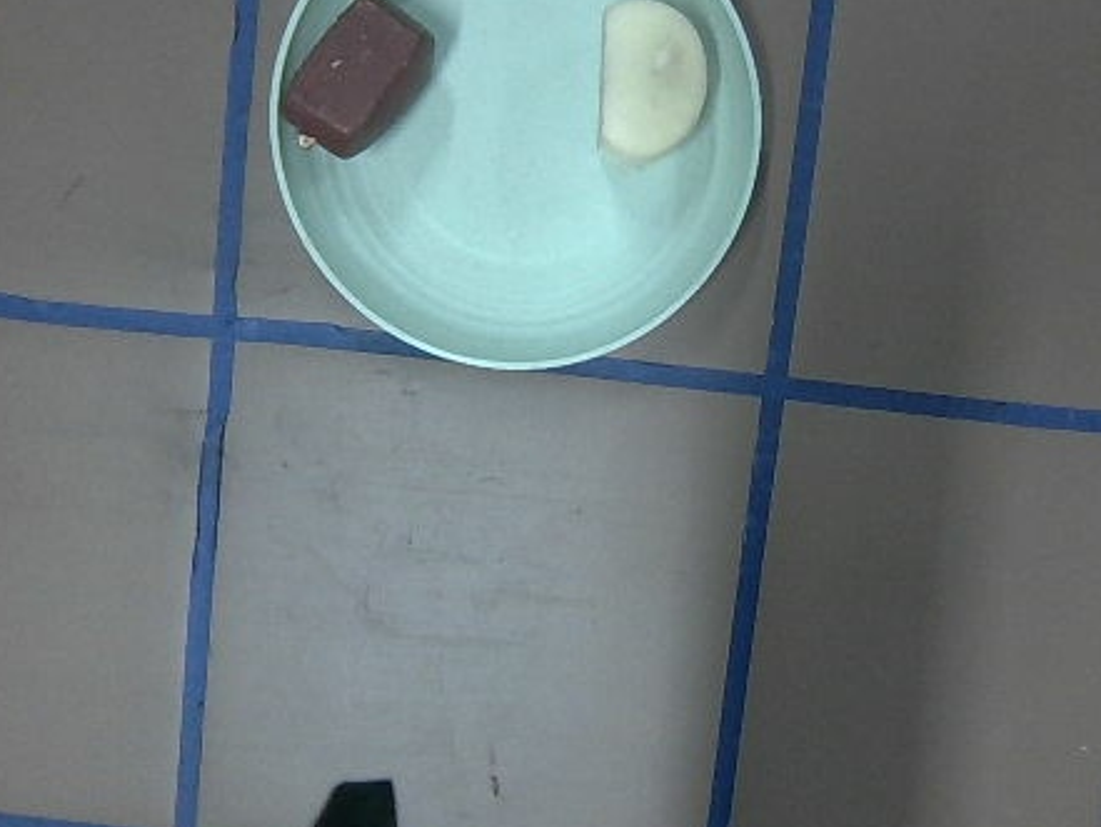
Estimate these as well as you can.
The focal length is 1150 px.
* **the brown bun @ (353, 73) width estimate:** 3.9 centimetres
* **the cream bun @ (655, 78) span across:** 4.3 centimetres
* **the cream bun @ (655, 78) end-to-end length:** 6.2 centimetres
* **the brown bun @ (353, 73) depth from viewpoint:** 45.1 centimetres
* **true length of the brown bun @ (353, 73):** 6.3 centimetres
